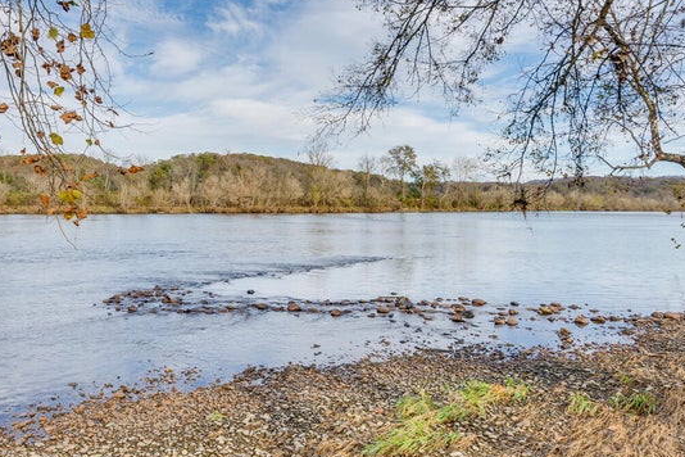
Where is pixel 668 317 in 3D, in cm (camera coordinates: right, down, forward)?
(802, 224, 1507)

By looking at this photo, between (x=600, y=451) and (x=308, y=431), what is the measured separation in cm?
298

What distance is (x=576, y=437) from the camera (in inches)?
241

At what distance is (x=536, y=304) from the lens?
16.9 meters

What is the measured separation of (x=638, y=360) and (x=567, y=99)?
6.76 metres

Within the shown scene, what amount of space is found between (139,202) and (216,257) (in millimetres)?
51375

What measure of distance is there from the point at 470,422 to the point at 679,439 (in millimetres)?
1988

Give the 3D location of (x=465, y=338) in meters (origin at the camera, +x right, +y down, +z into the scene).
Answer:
(2.56, 2.42, 12.46)

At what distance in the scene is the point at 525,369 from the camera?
9.65 m

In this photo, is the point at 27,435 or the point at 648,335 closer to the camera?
the point at 27,435

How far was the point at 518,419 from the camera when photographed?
6.84 metres

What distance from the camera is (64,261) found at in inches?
942

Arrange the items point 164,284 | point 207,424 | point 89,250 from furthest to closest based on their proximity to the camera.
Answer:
point 89,250 > point 164,284 > point 207,424

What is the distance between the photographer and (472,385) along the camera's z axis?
26.3 feet

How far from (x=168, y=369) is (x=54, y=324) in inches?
199

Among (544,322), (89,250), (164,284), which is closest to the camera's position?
(544,322)

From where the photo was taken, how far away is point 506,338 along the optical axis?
41.3 feet

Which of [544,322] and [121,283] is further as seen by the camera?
[121,283]

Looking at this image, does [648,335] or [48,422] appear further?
[648,335]

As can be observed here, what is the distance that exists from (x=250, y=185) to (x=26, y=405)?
236 ft

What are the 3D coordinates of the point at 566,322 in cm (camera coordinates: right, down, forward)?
(538, 234, 1446)

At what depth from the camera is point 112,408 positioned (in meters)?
7.24

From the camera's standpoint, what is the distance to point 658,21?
4.47m
